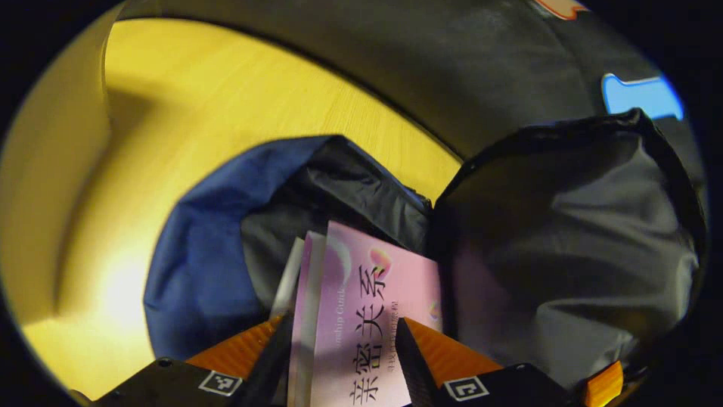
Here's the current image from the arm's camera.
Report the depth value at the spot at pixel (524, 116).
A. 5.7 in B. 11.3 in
B. 11.3 in
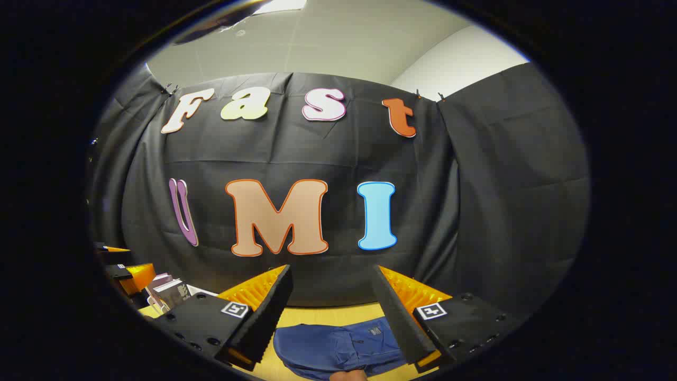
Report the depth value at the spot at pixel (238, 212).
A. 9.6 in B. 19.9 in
B. 19.9 in
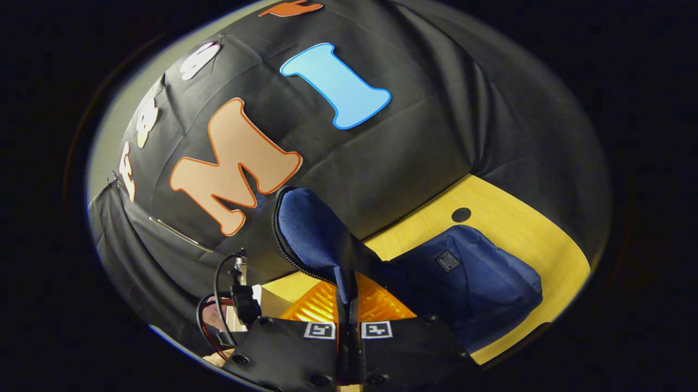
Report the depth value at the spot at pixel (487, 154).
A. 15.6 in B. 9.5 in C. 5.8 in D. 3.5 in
A. 15.6 in
